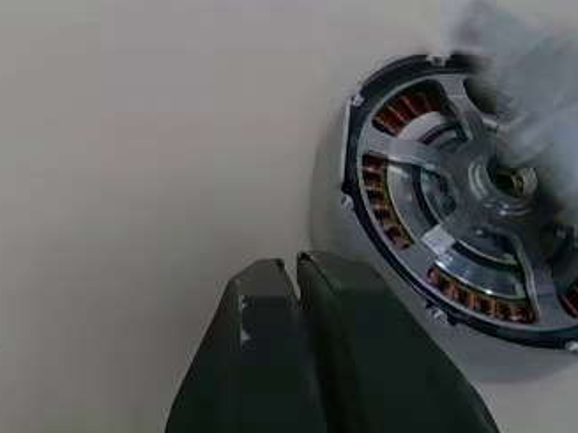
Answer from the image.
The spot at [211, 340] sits 80 millimetres from the camera.
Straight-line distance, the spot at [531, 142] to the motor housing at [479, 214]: 40 millimetres.
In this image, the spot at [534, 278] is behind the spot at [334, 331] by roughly 99 millimetres.
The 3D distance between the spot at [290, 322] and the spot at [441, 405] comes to 18 millimetres.
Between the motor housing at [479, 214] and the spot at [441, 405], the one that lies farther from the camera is the motor housing at [479, 214].
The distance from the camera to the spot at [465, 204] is 177 millimetres.
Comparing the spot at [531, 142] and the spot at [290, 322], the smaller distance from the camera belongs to the spot at [290, 322].
